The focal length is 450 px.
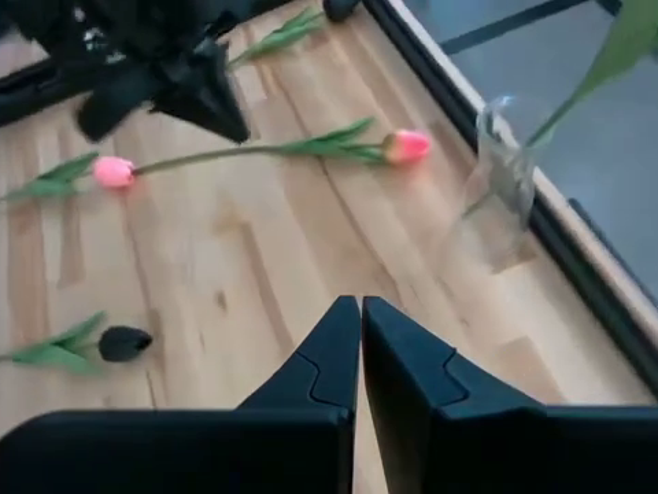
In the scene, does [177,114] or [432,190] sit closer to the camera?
[177,114]

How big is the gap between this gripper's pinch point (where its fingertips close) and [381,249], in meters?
0.299

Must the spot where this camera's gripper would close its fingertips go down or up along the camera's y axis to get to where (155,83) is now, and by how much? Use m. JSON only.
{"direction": "up", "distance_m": 0.132}

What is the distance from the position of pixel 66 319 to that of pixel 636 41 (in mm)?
485

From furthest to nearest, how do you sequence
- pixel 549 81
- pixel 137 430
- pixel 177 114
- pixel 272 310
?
pixel 549 81, pixel 272 310, pixel 177 114, pixel 137 430

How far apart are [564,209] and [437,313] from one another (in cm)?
14.2

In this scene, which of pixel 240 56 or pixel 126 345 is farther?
pixel 240 56

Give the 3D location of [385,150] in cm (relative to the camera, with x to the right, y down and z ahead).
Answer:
(5.4, -9.2, 42.7)

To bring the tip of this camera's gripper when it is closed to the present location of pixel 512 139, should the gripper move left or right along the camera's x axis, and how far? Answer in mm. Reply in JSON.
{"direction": "right", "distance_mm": 101}

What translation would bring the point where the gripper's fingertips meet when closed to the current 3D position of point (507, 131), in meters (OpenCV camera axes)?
(0.100, -0.088, 0.163)

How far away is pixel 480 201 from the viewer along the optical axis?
40.2 cm

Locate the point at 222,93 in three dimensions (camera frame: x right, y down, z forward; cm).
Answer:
(-8.7, -12.5, 36.3)

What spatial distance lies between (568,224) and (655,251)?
1066 mm

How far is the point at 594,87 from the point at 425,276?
0.659ft

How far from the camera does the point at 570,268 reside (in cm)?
36.0

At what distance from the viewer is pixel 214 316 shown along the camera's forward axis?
1.333 feet

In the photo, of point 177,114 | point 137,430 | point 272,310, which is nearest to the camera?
point 137,430

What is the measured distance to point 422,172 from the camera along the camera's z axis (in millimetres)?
435

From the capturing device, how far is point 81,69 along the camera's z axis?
57.0 cm

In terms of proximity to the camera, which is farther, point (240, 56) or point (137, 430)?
point (240, 56)

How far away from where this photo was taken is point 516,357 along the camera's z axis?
1.133 ft

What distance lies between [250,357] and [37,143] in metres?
0.412

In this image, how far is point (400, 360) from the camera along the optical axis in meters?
0.074

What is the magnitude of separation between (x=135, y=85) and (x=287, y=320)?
0.218 metres

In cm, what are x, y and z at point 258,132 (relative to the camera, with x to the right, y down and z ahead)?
(-7.9, -12.8, 49.6)

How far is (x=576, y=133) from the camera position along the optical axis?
139.5 centimetres

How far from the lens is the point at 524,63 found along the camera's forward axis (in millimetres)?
1557
